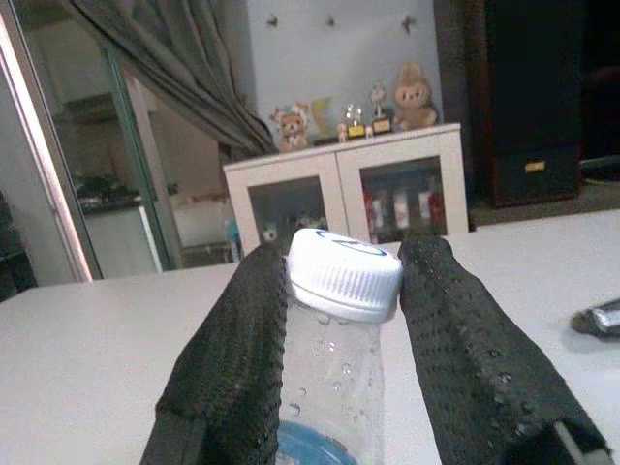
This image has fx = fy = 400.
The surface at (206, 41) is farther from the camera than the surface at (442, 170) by 0.17 metres.
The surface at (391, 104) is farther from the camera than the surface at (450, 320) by 1.30 metres.
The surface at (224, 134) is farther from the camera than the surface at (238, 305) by 1.34 metres.
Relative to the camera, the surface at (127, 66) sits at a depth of 1.34 metres.
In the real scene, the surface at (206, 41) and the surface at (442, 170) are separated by 0.88 metres, point to point.
